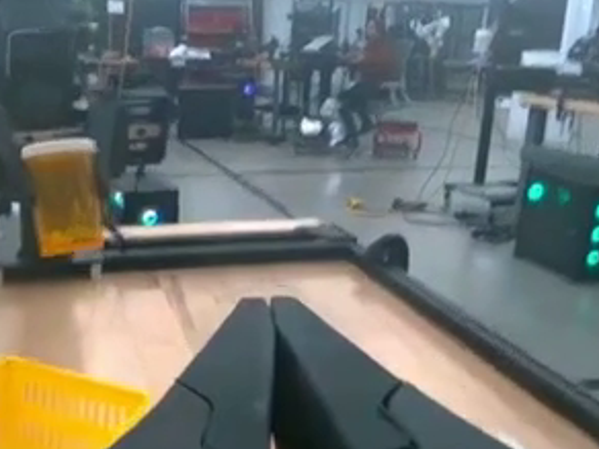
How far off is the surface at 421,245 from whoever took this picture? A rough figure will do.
Maybe 4.2m.
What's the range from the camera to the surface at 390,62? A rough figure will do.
5.0m from the camera.
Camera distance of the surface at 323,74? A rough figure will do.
The surface at 323,74 sits about 5.0m away.
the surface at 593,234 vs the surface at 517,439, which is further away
It's the surface at 593,234.
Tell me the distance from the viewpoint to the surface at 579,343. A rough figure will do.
It's roughly 2.9m from the lens.
